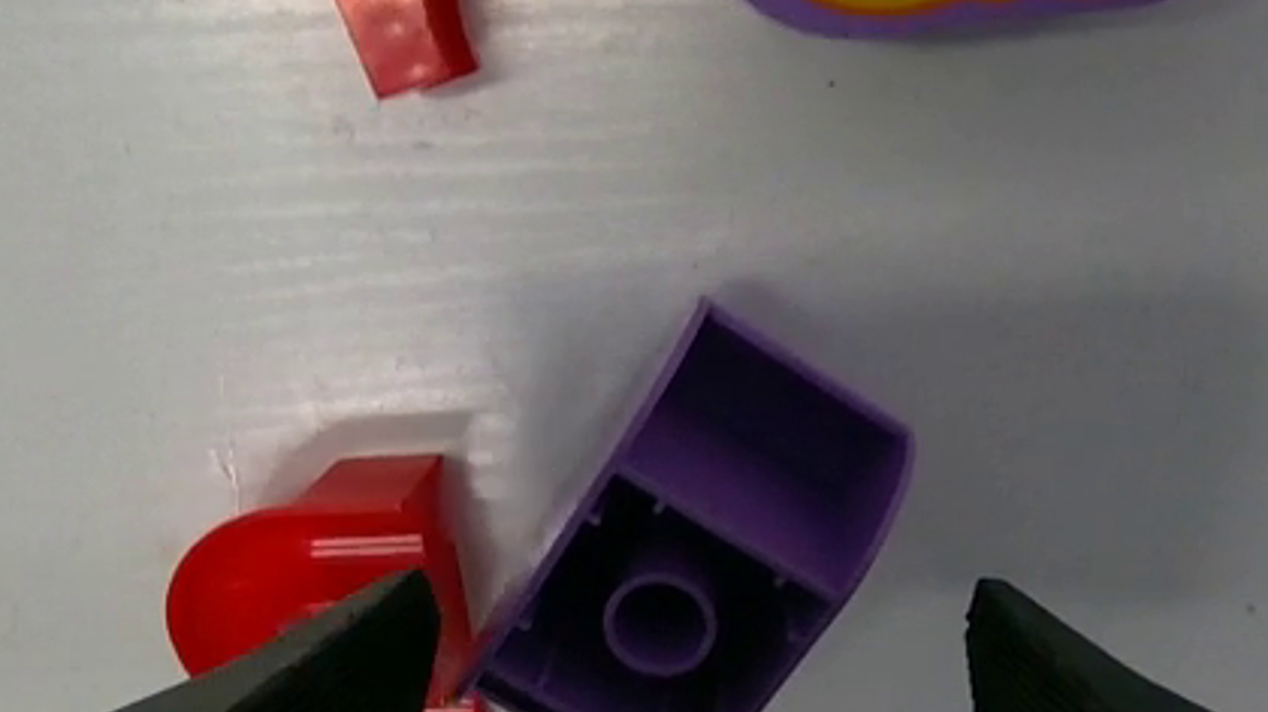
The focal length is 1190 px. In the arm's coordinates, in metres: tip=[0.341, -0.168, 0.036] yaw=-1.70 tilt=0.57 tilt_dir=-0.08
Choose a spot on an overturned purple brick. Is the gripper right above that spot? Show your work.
Overturned purple brick: at (683, 598)
Going straight down, the gripper lands at: (694, 597)
Offset right in the image ≈ -0.002 m
Offset up in the image ≈ 0.004 m
Image right, in the arm's axes = (cos(yaw), sin(yaw)) = (cos(-1.70), sin(-1.70)) = (-0.129, -0.992)
Image up, in the arm's axes = (-sin(yaw), cos(yaw)) = (0.992, -0.129)
Move = offset right × image right + offset up × image up = -0.002 × (-0.129, -0.992) + 0.004 × (0.992, -0.129) = (0.004, 0.001) m
Target = tip + move = (0.341, -0.168) + (0.004, 0.001) = (0.345, -0.167) m
Length of the move = √(0.004² + 0.001²) = 0.004 m
Lined up (within 0.02 m)? 0.004 < 0.02, so yes
